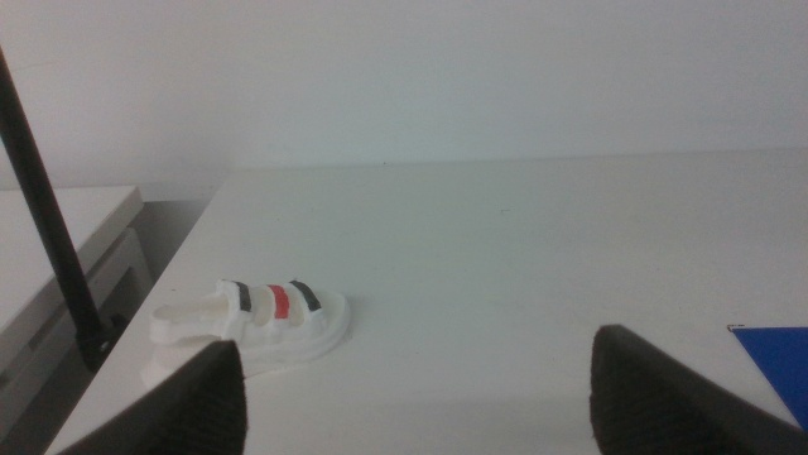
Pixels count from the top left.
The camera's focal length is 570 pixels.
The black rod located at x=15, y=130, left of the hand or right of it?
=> Left for the black rod located at x=15, y=130.
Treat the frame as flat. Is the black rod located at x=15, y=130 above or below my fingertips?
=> The black rod located at x=15, y=130 appears above the fingertips in the frame.
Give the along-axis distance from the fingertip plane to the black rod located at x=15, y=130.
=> 0.300 m in the pointing direction.
